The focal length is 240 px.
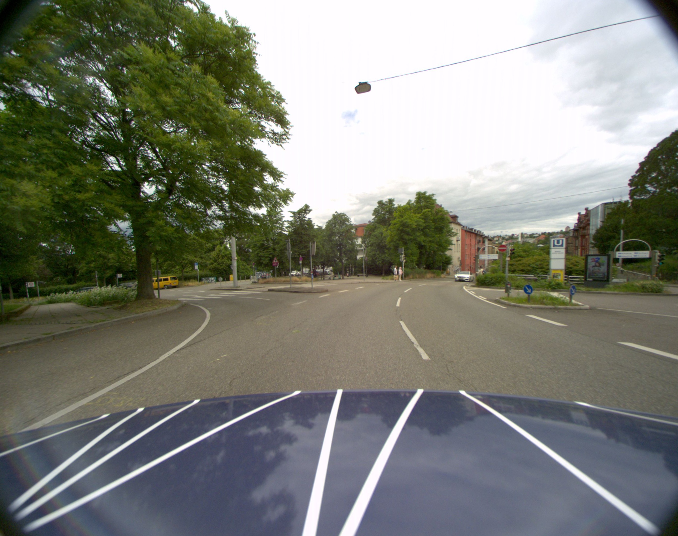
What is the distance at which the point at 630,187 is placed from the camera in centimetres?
3457

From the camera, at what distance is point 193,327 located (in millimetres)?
6937

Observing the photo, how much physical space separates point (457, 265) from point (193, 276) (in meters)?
57.6

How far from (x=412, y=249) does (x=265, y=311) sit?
79.2 feet

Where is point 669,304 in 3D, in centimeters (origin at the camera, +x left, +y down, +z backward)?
(-1507, 153, -1091)

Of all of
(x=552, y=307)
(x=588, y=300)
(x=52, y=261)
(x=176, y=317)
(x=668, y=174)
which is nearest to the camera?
(x=176, y=317)

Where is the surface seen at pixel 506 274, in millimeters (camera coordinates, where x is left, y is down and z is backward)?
(-13628, 305, -19543)

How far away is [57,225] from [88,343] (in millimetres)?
3404

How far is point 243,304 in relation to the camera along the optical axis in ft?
37.8

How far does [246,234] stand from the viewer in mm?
10564

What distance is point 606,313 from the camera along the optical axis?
8741mm

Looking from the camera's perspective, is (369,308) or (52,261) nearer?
(369,308)

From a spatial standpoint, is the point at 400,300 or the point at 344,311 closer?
the point at 344,311

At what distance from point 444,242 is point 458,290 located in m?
20.1

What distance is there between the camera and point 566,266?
817 inches

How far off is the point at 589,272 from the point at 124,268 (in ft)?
209

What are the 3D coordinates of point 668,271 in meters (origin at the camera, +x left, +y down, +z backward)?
(-43.99, 0.05, -31.86)

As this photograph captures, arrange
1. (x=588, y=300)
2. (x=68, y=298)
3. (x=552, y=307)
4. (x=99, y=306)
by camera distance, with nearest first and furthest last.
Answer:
(x=552, y=307)
(x=588, y=300)
(x=99, y=306)
(x=68, y=298)

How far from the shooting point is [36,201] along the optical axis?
494cm

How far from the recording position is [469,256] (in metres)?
70.1

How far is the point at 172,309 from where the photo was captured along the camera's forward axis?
9.51 m

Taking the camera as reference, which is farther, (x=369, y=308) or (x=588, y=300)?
(x=588, y=300)

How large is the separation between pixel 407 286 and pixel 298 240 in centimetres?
1375
